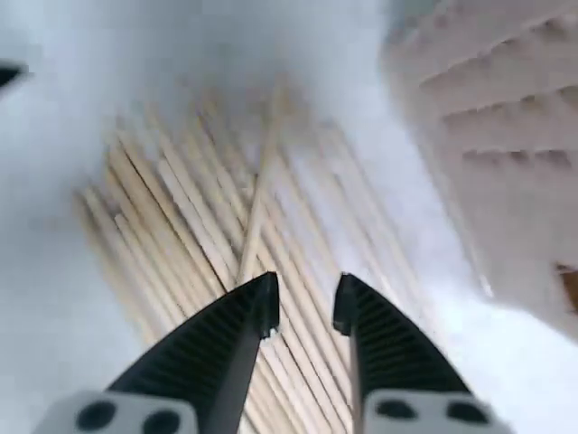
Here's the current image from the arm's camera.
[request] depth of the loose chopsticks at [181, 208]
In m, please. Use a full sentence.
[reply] Measured from the camera, the loose chopsticks at [181, 208] is 0.195 m away.
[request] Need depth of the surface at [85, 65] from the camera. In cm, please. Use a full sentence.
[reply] From the viewpoint of this photo, the surface at [85, 65] is 18.5 cm away.
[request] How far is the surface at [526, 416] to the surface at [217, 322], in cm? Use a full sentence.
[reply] Taking depth into account, the surface at [526, 416] and the surface at [217, 322] are 22.8 cm apart.
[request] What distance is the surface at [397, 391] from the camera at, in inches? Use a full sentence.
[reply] The surface at [397, 391] sits 3.2 in from the camera.
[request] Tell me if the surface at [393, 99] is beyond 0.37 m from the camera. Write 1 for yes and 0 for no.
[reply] 0
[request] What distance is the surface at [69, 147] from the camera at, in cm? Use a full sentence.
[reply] Relative to the camera, the surface at [69, 147] sits at a depth of 18.7 cm.
